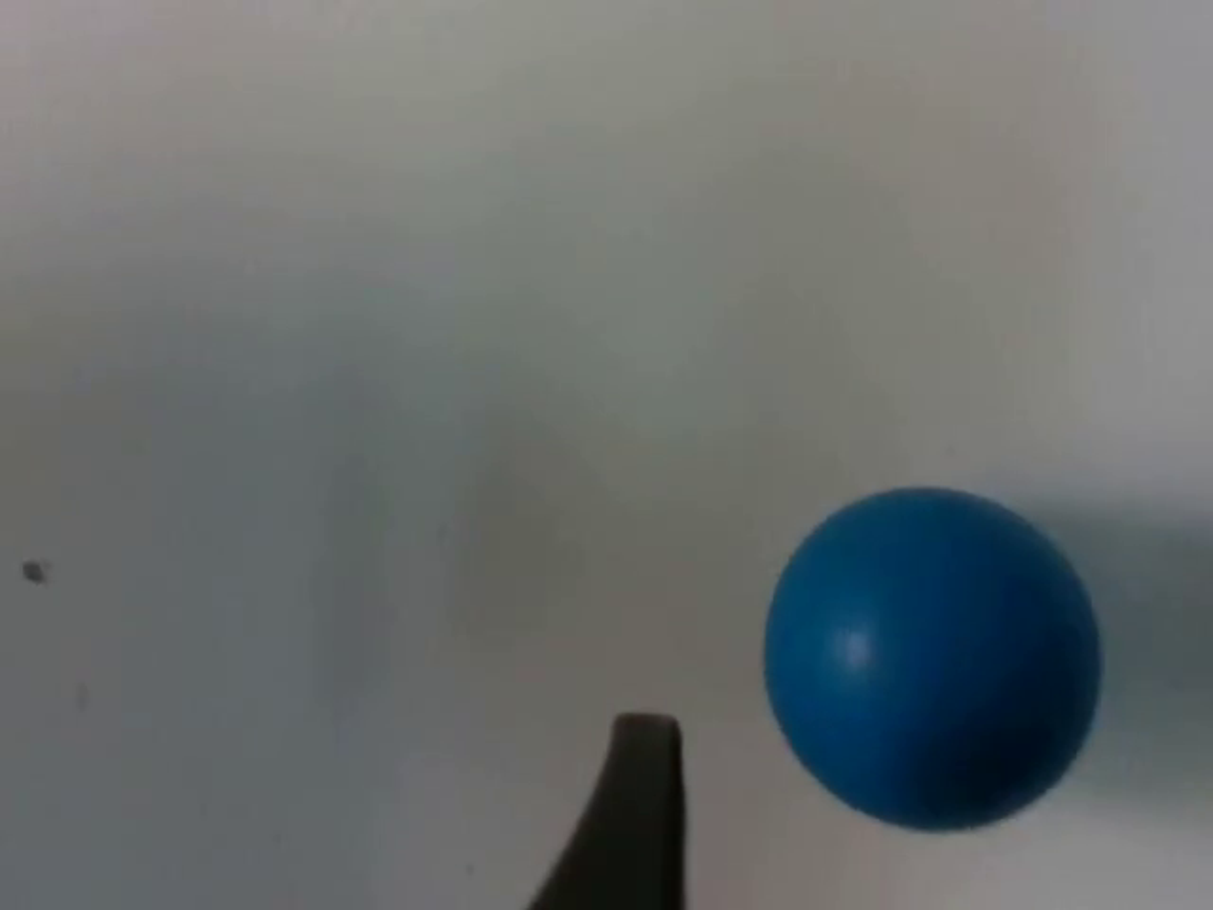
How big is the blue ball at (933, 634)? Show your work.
Real size ~ 4.5 cm
Opposite edges: (933, 490), (933, 831)
Apparent size = 831 - 490 = 341 px
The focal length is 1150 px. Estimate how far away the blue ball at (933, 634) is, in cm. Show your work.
Depth = focal length * real size / apparent size = 1150 * 4.5 / 341 = 15.2 cm
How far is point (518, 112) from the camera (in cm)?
19.0
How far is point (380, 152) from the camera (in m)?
0.19
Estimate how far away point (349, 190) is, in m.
0.19
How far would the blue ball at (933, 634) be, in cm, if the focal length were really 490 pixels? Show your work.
Depth = focal length * real size / apparent size = 490 * 4.5 / 341 = 6.5 cm
